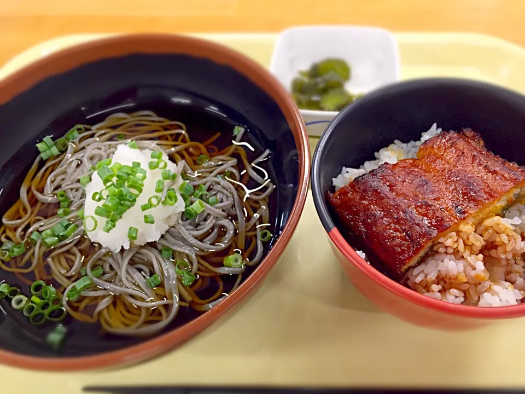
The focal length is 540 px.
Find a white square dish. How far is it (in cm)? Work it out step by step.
Pixel: (337, 44)
Endpoints: (269, 66), (398, 55)
Size in pixels = √((398 − 269)² + (66 − 55)²) = 129 px
Real size ≈ 9.0 cm
Distance from the camera = focal length × real size / size in pixels = 540 × 9.0 / 129 = 37.7 cm
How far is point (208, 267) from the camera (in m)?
0.27
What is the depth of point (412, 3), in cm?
40.8
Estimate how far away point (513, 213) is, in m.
0.26
